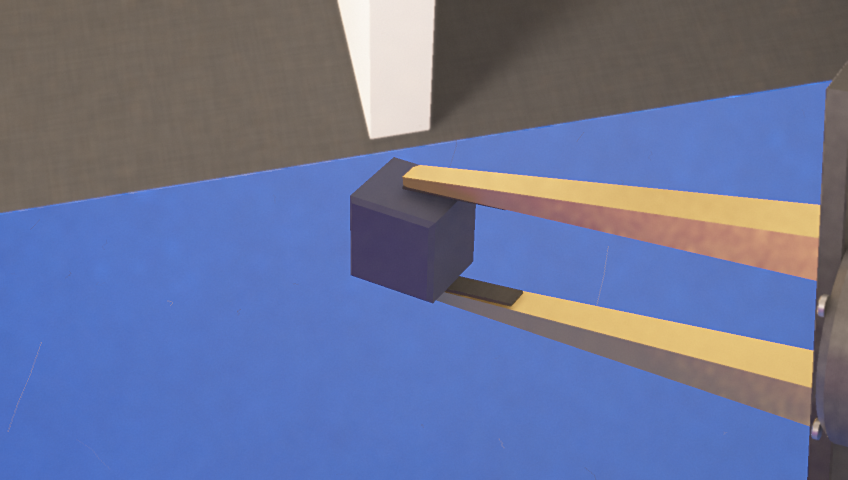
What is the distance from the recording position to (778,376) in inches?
16.30

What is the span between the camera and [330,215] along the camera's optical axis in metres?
0.592

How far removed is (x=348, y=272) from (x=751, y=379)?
0.195m

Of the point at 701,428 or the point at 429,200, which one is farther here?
the point at 701,428

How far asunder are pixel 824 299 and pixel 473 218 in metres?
0.111

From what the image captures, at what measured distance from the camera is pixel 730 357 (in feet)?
1.386

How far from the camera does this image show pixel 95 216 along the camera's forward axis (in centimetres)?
59.0

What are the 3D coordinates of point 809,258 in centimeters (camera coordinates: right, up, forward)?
(8.8, -0.4, 39.2)

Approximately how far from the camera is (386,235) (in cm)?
44.6

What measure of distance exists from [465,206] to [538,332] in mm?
38

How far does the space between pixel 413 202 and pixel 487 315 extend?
3.6 centimetres

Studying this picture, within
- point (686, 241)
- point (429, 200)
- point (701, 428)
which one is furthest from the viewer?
point (701, 428)

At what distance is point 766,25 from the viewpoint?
5.882 feet

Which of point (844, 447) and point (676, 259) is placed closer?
point (844, 447)

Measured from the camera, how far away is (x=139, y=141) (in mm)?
1699

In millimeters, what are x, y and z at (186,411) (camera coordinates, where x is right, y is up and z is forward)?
(-76, -55, 552)

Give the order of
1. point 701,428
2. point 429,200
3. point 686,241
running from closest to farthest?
point 686,241 < point 429,200 < point 701,428

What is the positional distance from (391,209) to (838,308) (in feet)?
0.396

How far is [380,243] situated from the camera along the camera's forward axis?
449 millimetres

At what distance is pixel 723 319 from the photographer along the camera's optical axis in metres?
0.574

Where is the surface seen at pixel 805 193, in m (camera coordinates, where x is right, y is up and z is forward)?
(0.133, 0.016, 0.601)

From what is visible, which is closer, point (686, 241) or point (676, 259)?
point (686, 241)

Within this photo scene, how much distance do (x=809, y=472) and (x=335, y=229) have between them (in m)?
0.219
